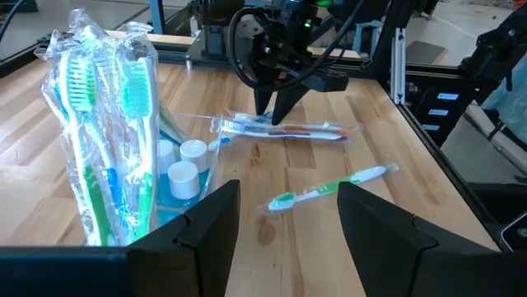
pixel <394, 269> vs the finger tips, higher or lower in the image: lower
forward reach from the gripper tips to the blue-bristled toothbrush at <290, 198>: 6 inches
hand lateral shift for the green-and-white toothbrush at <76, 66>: left 5 inches
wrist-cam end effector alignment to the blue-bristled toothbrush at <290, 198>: right 1 inch, down 4 inches
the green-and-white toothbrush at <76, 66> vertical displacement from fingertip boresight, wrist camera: up 2 inches
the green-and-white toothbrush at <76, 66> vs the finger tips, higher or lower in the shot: higher
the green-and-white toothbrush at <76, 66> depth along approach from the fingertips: 2 inches
